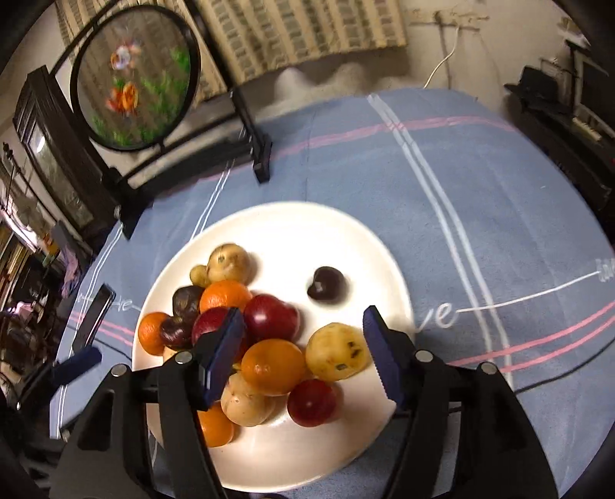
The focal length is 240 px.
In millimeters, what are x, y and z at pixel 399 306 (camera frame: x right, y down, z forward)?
(60, 35, 138)

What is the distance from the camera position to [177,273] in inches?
9.38

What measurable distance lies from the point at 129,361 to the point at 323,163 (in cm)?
36.5

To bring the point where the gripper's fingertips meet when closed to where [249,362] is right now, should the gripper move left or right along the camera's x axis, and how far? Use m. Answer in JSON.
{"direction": "left", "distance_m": 0.033}

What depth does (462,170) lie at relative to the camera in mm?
214

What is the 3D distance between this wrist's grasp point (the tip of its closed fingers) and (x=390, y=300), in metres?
0.059

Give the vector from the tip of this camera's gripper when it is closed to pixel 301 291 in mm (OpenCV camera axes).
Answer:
(-3, -2, 70)

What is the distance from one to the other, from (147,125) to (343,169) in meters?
0.355

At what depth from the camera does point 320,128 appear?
0.376 m

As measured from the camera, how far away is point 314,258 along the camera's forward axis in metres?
0.210

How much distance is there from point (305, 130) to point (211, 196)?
0.207m

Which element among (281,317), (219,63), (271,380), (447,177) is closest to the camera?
(271,380)

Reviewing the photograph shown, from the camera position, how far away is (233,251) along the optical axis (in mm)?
212

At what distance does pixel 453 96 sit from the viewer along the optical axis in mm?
334

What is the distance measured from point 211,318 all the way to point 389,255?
12.6cm

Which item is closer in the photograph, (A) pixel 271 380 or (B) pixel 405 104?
(A) pixel 271 380

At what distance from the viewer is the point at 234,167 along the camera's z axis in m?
0.418

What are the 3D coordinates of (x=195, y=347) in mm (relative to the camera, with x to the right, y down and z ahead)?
(-43, 38, 80)

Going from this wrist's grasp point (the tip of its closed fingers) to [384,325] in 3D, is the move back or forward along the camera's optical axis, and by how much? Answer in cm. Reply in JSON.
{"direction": "back", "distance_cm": 3.3}

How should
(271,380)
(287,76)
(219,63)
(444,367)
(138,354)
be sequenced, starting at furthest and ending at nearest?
1. (287,76)
2. (219,63)
3. (138,354)
4. (271,380)
5. (444,367)

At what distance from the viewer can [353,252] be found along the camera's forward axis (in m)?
0.186

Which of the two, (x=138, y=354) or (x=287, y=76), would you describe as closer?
(x=138, y=354)

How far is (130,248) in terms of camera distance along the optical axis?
37.4 centimetres

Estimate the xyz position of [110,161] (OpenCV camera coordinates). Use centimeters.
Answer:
(-123.1, -56.4, 103.9)

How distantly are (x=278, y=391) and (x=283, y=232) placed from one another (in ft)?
0.494

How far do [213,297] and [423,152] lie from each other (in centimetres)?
28.3

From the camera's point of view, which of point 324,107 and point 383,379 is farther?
point 324,107
